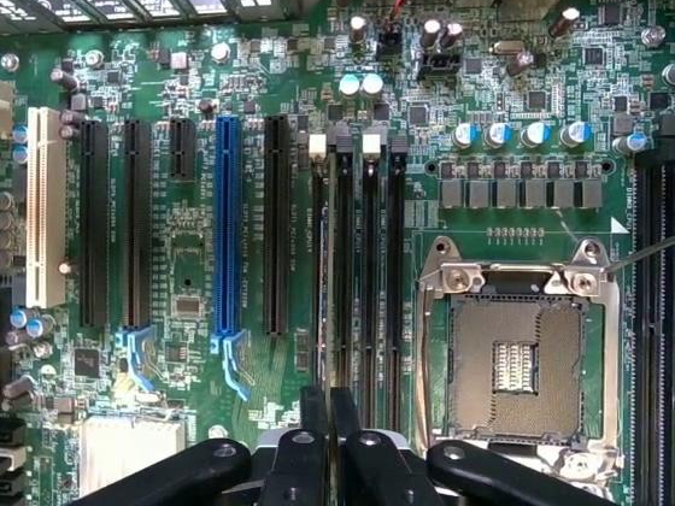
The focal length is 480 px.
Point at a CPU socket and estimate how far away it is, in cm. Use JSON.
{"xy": [512, 362], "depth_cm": 18.8}
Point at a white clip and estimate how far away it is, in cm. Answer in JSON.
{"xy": [317, 143], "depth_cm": 18.2}
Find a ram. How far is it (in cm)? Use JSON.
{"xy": [327, 288], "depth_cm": 19.3}
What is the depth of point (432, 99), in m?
0.19
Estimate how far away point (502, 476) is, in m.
0.09
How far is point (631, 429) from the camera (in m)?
0.18
